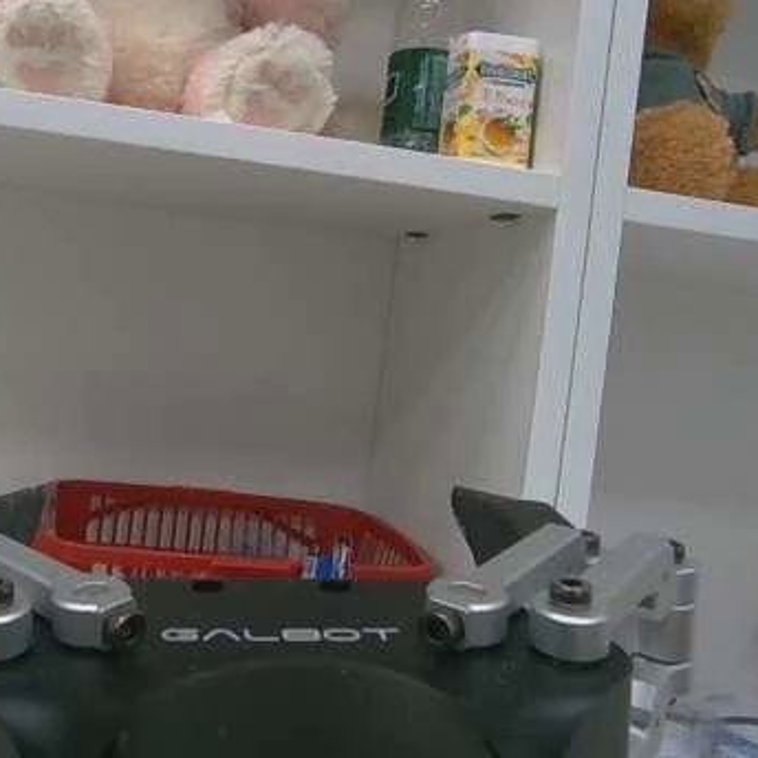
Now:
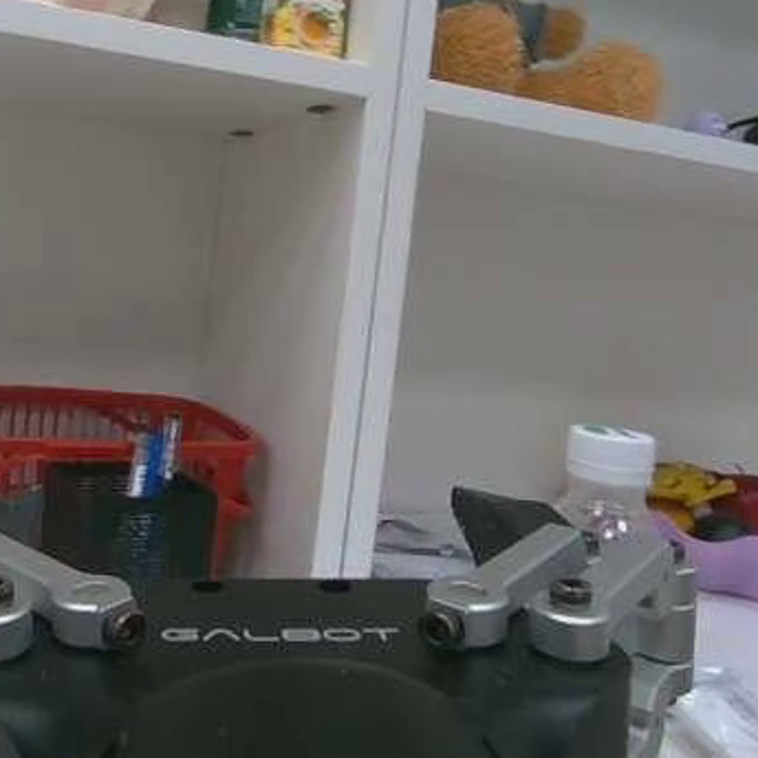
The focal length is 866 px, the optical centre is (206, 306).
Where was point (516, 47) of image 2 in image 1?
[727, 149]
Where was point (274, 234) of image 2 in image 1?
[451, 344]
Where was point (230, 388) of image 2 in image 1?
[401, 503]
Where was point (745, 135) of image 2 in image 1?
out of view
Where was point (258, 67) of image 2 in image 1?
[438, 179]
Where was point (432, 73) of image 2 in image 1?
[631, 180]
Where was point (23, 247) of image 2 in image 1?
[190, 349]
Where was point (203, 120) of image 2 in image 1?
[377, 224]
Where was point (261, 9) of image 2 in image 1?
[440, 115]
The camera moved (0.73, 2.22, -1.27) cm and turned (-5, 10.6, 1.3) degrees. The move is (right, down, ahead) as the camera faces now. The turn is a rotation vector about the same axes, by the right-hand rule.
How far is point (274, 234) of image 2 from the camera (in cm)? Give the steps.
Same point in image 1: (451, 344)
Lens distortion: small
Without the rotation = (451, 344) rotated by (5, -10.6, -1.3) degrees = (285, 265)
Shift in y = 265 - 234 = 31 px
Pixels from centre = 265 - 306 = -41 px
Depth = (focal length × move down - pixels from centre × move ahead) / shift = (866 × 2.22 - (-41) × (-1.27)) / 31 = (1922.52 - 52.07) / 31 = 1870.45 / 31 = 60.3 cm
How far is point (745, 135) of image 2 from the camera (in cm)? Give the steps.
Same point in image 1: out of view, so can't triangulate
Depth by eye ≈ 79.9 cm
